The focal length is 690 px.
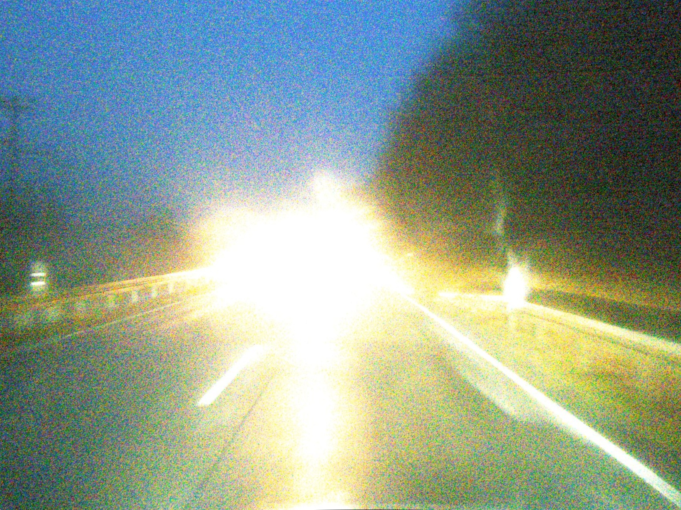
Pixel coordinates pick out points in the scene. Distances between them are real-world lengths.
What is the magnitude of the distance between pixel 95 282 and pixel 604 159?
13.2 metres

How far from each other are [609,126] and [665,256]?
25.5 ft

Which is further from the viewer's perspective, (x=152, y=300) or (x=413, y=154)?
(x=413, y=154)

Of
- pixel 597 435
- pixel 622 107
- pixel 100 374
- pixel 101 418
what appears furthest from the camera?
pixel 622 107

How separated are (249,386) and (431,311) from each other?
9974 mm

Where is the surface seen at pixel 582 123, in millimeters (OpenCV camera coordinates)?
(7665, -3990, 21469)

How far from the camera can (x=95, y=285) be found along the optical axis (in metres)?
13.4

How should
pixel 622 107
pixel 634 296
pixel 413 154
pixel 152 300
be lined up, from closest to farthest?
pixel 634 296 → pixel 622 107 → pixel 152 300 → pixel 413 154

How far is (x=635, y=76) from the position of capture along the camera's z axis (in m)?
15.9

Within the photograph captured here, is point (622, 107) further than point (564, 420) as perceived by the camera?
Yes

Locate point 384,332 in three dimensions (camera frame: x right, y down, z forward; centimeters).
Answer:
(83, 138, 1277)

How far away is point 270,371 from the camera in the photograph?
856 centimetres

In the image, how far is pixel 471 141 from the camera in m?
33.2

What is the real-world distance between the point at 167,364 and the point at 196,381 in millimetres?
1229

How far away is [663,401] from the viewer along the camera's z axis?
7089mm

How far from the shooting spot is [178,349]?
1027 cm

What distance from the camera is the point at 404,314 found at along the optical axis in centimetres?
1665

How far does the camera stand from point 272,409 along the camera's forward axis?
6.62 m

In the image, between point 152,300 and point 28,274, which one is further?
point 152,300

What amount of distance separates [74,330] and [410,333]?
20.6 ft

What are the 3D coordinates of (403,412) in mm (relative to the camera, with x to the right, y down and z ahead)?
(602, 1437, 6580)

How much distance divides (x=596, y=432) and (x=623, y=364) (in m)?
3.61

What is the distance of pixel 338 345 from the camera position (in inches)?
434
